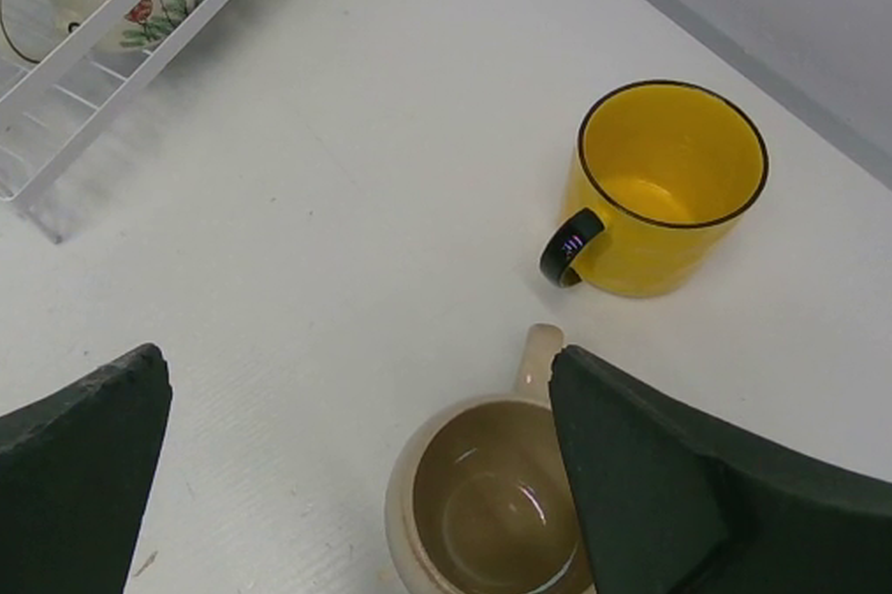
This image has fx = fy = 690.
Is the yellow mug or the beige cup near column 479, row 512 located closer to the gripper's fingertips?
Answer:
The beige cup.
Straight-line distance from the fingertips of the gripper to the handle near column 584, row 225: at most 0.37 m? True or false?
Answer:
True.
